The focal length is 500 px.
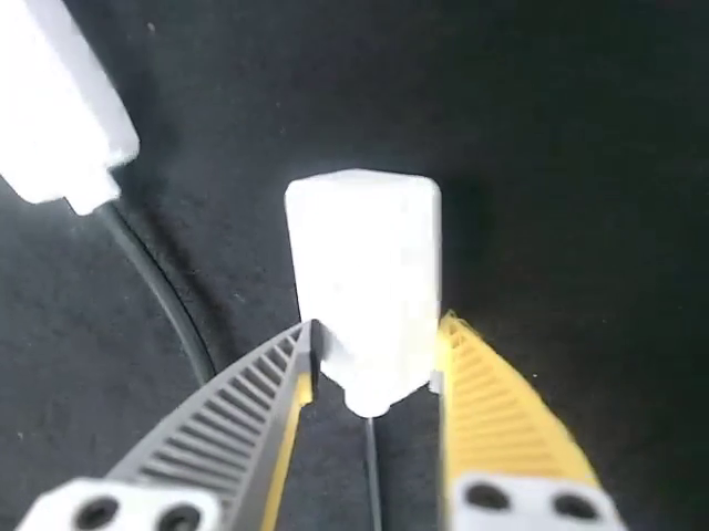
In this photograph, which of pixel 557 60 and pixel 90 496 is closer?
pixel 90 496

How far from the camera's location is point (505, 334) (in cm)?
15.0

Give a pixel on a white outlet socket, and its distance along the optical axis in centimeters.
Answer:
(366, 260), 11.8 centimeters

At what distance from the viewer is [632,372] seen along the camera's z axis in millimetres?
148

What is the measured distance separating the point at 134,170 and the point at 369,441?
0.12 metres

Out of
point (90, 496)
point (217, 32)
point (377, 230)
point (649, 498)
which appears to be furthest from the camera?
point (649, 498)

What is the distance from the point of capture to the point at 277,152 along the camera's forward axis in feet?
0.47

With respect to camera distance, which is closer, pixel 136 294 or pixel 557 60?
pixel 557 60

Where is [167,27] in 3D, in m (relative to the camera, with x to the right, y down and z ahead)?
(-0.048, -0.063, 0.138)

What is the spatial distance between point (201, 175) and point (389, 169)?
0.182ft

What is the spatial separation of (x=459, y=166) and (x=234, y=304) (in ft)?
0.26

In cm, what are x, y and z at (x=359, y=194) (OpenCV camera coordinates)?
(0.4, -1.5, 11.5)

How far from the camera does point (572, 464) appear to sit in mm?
82

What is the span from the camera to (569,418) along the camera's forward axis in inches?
6.10

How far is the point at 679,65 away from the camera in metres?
0.12

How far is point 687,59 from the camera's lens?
12.3 cm

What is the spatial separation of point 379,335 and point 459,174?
0.05m

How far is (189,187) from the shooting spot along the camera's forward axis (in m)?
0.15
